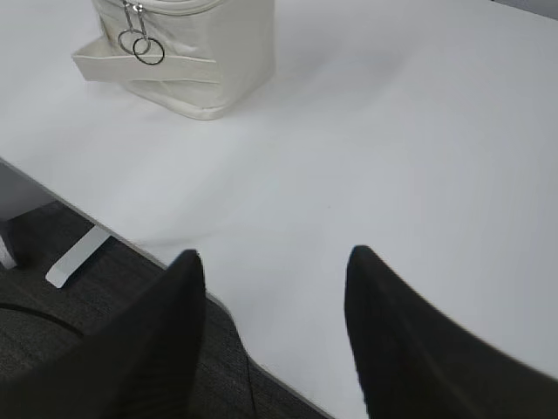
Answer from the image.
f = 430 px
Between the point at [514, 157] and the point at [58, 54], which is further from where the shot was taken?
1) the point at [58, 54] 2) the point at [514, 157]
1)
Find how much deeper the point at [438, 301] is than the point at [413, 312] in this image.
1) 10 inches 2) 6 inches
1)
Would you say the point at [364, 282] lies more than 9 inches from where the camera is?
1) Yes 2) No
2)
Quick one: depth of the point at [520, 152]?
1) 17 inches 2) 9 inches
1)
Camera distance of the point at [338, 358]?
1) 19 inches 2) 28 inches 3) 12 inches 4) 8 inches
3)
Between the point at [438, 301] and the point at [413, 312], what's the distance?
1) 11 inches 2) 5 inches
1)
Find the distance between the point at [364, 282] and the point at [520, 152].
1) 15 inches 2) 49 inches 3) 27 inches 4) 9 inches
1)
